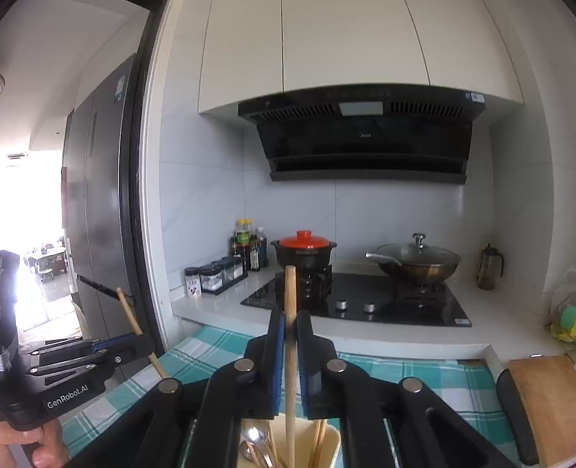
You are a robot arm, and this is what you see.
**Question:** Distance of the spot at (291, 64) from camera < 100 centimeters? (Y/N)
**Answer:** Y

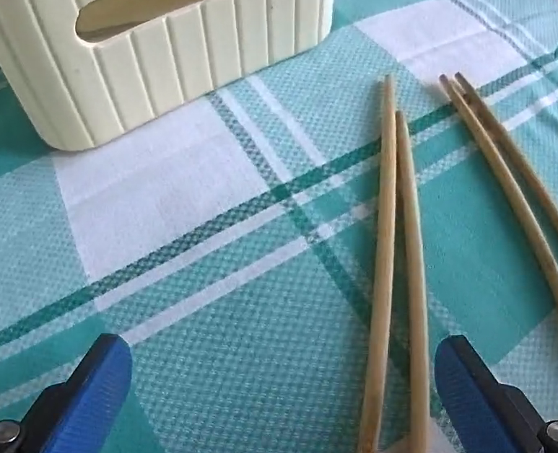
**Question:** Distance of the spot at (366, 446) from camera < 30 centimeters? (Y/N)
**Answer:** Y

